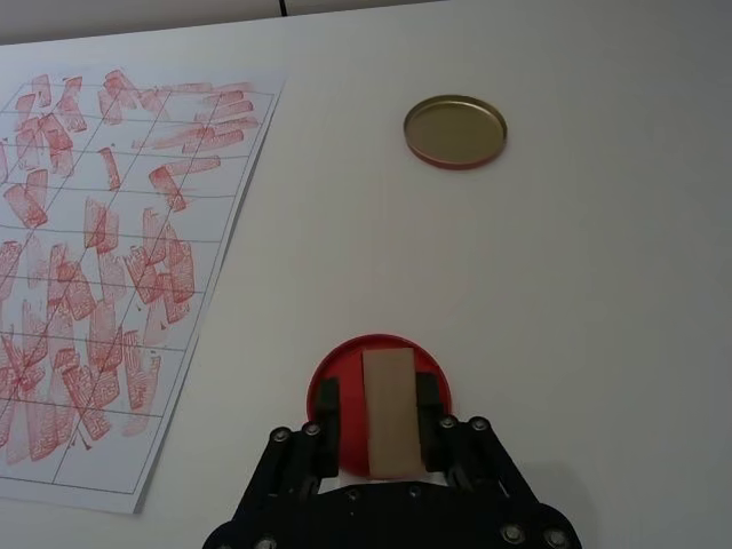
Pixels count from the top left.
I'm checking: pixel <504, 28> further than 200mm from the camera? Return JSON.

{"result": true}

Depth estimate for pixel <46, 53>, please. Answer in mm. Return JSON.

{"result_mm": 361}

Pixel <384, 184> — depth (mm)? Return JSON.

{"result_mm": 277}

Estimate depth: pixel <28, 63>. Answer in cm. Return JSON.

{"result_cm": 35.5}

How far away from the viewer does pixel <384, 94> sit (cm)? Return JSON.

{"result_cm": 31.7}

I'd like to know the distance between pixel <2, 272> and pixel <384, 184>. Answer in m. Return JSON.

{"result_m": 0.227}

